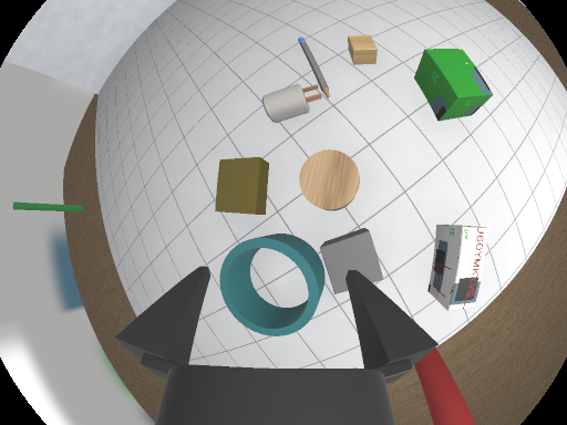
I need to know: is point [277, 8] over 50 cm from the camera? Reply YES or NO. NO
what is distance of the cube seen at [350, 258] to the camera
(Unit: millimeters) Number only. 145
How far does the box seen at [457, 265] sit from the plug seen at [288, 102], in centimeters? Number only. 20.8
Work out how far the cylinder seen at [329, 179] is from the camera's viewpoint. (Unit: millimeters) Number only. 161
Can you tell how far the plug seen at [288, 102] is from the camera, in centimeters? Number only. 17.2
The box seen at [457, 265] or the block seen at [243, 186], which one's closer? box
